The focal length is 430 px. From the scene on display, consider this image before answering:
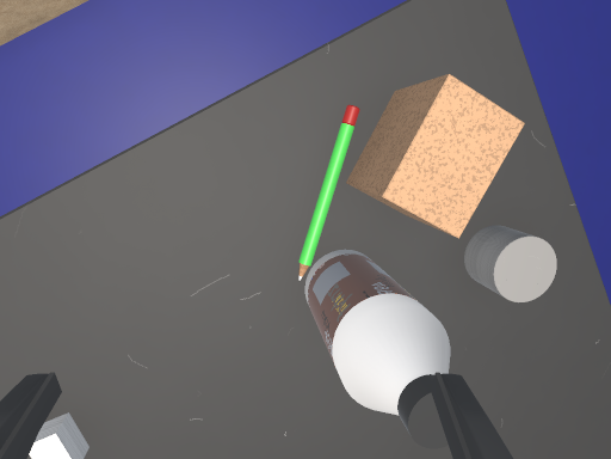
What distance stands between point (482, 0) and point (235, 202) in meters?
0.253

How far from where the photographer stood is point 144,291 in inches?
13.47

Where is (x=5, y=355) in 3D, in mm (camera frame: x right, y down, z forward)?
(-237, 99, 335)

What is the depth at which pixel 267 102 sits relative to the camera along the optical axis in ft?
1.075

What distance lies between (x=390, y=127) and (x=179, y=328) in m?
0.232

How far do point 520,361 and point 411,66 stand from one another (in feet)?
0.971

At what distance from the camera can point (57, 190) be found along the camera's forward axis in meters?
0.317

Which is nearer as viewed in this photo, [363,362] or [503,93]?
[363,362]

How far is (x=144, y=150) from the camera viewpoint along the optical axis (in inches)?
12.63

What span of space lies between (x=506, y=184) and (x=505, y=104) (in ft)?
0.223

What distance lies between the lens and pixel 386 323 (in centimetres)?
23.1

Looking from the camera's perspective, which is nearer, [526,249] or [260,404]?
[526,249]

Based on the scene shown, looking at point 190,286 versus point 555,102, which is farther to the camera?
point 555,102

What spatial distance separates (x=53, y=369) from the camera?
13.52 inches

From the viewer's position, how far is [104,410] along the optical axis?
357 mm

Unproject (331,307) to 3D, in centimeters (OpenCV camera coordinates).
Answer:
(1.7, 5.1, 27.9)

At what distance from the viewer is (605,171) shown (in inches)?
41.88
